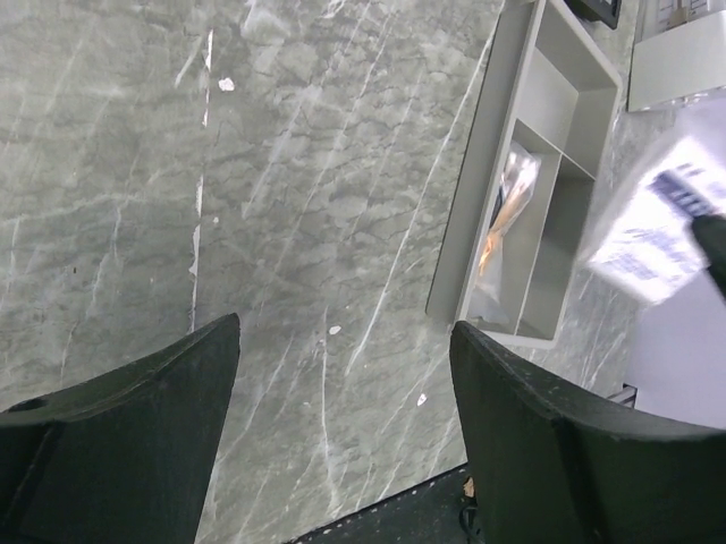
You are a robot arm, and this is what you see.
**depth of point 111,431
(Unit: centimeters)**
7.5 cm

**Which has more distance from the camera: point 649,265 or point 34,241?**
point 649,265

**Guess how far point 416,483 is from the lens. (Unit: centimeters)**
34.5 cm

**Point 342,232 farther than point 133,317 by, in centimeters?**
6.4 cm

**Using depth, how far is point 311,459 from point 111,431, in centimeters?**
21.5 cm

